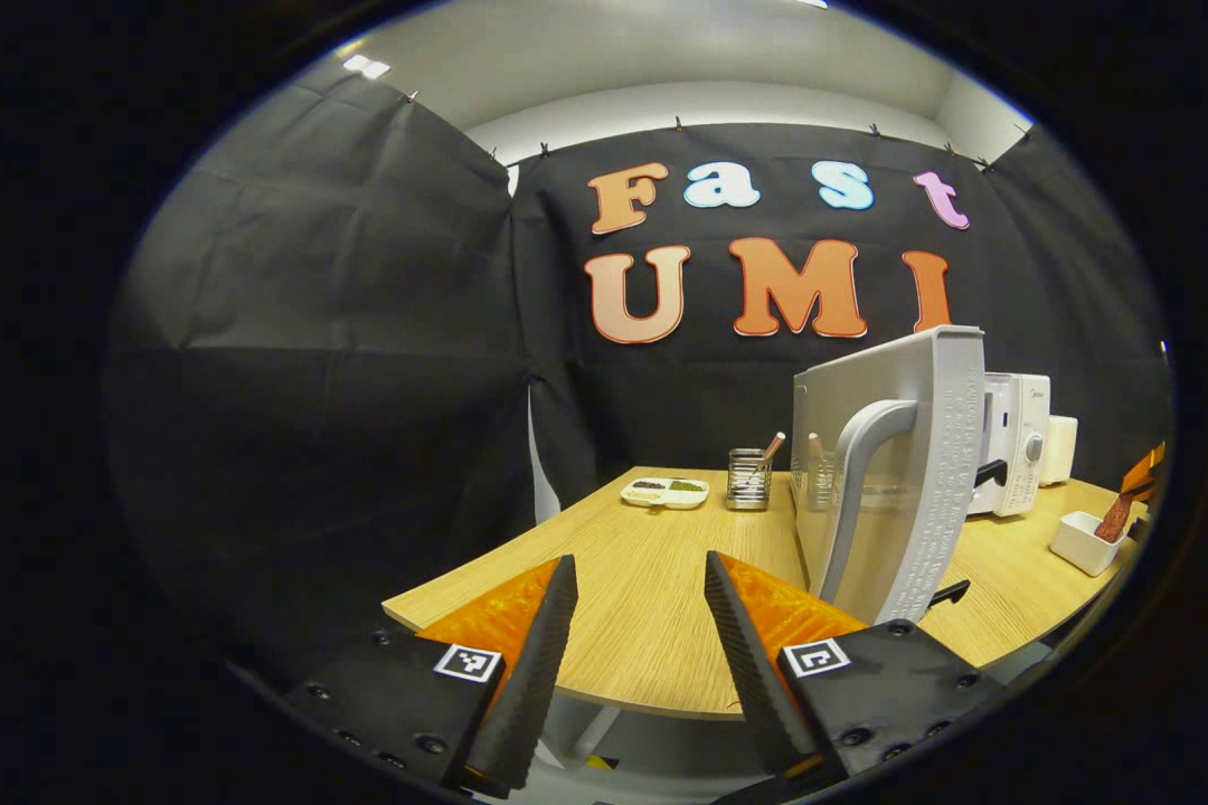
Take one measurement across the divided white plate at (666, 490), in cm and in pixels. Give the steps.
Physical size ≈ 15.8 cm
Edge pixels: (622, 489), (707, 495)
Size in pixels = √((707 − 622)² + (495 − 489)²) = 85 px
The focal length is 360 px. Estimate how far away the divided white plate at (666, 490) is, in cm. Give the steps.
Depth = focal length × physical size / size in pixels = 360 × 15.8 / 85 = 66.9 cm
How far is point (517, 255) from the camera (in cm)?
105.9
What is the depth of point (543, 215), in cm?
106.7
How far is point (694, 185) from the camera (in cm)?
90.3
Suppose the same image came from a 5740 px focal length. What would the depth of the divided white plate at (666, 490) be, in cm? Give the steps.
Depth = focal length × physical size / size in pixels = 5740 × 15.8 / 85 = 1067.0 cm
